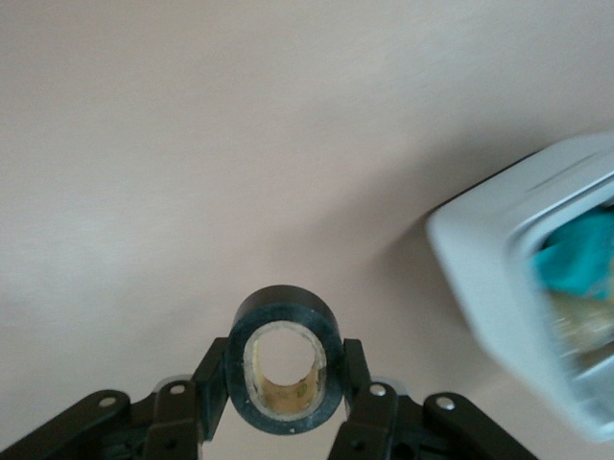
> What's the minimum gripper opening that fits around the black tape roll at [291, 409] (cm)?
approx. 4.5 centimetres
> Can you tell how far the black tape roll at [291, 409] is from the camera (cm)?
approx. 14.6 centimetres
